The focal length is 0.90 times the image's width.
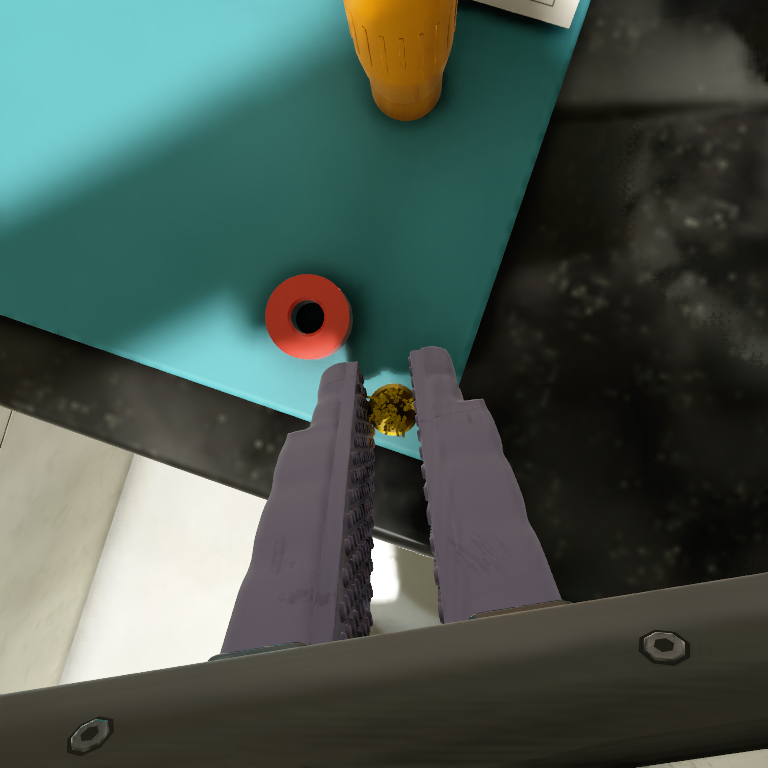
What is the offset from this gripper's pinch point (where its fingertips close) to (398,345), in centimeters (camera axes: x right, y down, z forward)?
(0.3, -1.6, 3.1)

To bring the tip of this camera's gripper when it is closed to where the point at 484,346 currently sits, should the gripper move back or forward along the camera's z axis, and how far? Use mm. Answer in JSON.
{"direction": "forward", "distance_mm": 37}

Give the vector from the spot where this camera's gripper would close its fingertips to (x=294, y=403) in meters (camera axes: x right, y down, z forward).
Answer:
(-0.033, 0.004, 0.034)

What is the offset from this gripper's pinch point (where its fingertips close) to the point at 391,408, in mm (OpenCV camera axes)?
(0, 4, -13)

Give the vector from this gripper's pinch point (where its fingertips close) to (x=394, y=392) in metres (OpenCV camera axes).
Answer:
(0.001, 0.000, -0.021)

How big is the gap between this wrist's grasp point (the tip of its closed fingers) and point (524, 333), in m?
0.063

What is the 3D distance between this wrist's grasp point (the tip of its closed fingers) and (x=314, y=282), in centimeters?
4.9

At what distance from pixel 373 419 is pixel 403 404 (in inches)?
0.61

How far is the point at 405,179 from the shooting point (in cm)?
23.8

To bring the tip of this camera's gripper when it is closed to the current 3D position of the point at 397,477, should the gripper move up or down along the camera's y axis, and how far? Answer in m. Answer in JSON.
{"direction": "down", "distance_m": 0.031}

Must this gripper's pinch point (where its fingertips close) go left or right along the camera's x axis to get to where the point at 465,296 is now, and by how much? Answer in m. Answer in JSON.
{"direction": "right", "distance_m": 0.026}

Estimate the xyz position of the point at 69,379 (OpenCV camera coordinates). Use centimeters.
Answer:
(-11.5, -0.2, 25.5)

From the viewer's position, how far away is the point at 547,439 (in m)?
0.245

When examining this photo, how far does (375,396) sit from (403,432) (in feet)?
0.053

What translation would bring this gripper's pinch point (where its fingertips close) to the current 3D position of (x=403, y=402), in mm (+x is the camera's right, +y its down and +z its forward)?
(3, 3, -7)

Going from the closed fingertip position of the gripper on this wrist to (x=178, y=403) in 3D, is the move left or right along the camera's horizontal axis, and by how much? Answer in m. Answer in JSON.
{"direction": "left", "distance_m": 0.077}

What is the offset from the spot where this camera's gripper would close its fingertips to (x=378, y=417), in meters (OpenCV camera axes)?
(-0.004, 0.007, -0.013)

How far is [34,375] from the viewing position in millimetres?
255

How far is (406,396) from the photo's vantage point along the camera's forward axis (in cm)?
20.1
